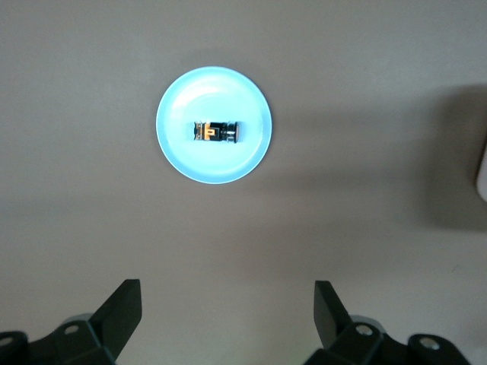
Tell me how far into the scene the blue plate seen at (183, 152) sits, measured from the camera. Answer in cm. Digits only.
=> 49.5
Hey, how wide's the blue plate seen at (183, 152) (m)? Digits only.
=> 0.185
